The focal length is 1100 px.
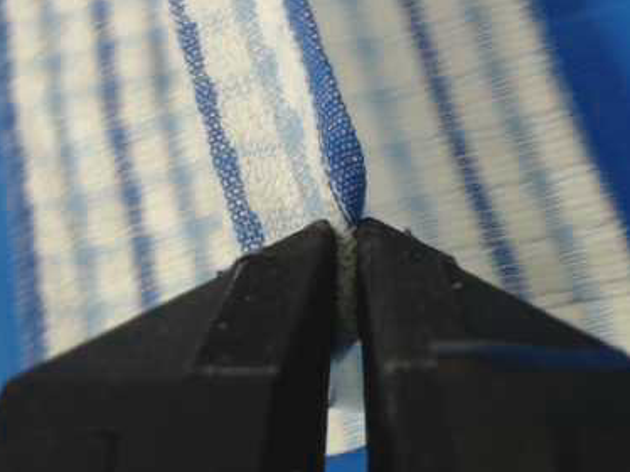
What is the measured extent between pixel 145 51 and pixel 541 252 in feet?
0.360

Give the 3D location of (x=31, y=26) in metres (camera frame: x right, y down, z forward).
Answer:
(-0.073, -0.054, 0.282)

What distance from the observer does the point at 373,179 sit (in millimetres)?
246

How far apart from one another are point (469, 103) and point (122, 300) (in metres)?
0.091

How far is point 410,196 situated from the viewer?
0.793 ft

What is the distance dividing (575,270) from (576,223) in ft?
0.034

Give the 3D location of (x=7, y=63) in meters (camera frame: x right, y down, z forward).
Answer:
(-0.079, -0.044, 0.282)

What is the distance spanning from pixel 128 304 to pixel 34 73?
6.8 cm

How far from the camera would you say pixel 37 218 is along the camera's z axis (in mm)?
266

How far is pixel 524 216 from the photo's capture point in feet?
0.767

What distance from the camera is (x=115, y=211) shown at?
10.24 inches

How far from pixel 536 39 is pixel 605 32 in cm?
1.5

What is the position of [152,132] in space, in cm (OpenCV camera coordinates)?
(-3.9, -2.5, 26.3)

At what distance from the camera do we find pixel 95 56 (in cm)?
27.4

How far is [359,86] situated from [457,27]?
0.026 meters

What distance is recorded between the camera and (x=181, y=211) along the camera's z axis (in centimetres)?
25.5

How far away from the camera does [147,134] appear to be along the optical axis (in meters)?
0.264

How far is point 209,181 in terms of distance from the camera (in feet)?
0.842
